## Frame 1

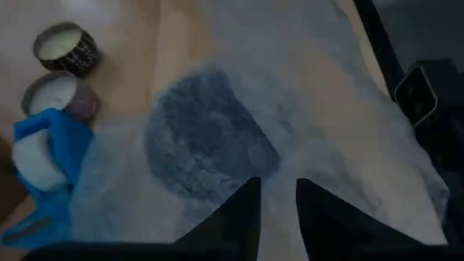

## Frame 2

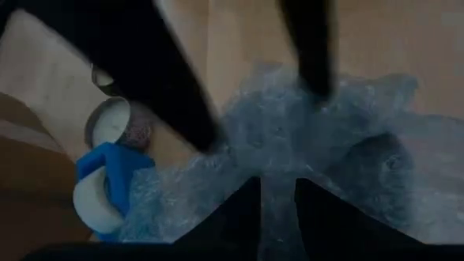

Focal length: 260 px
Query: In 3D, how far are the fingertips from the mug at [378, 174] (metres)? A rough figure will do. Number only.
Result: 0.09
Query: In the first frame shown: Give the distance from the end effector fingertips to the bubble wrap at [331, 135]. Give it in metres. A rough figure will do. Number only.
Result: 0.15
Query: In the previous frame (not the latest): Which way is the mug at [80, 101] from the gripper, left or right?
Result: left
